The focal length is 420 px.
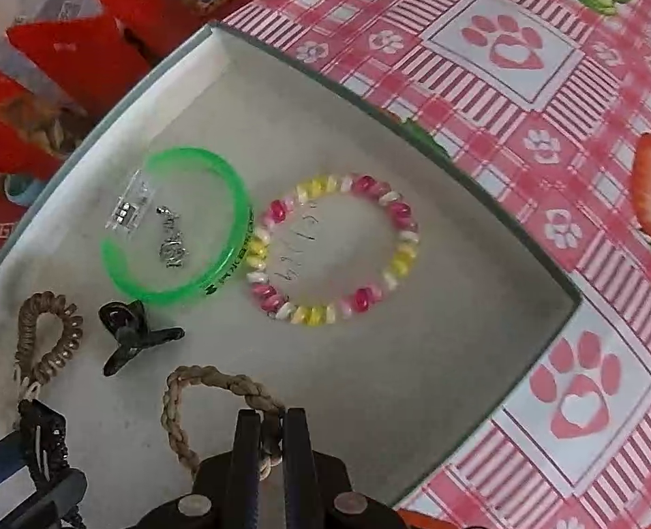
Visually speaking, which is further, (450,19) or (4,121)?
(4,121)

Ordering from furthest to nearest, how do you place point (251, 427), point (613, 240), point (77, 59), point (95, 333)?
point (77, 59) > point (95, 333) > point (613, 240) > point (251, 427)

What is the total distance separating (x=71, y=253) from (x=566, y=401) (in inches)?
10.11

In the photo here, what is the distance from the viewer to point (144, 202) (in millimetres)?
196

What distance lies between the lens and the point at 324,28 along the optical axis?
21.9 centimetres

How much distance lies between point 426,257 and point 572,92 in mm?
130

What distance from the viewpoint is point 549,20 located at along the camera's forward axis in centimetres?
19.5

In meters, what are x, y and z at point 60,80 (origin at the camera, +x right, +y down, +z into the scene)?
(-0.274, -0.211, 0.357)

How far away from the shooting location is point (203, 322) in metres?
0.18

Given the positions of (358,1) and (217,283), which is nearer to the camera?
(217,283)

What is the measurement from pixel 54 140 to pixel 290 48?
334mm

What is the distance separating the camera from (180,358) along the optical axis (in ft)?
0.57

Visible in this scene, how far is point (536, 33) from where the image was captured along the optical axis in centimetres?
19.4

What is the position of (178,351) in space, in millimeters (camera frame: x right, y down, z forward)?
(-65, 38, 176)

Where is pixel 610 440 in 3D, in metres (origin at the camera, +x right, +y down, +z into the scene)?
(0.130, 0.070, 0.143)

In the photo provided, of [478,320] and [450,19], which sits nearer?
[478,320]

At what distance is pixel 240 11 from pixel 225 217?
5.98 inches

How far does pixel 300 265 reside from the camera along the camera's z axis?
176 mm

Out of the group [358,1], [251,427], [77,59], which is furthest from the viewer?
[77,59]

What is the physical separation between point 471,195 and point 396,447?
101 millimetres

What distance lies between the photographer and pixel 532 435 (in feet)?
0.49

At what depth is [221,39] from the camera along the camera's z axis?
19.5 centimetres

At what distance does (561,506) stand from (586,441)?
3.0 centimetres
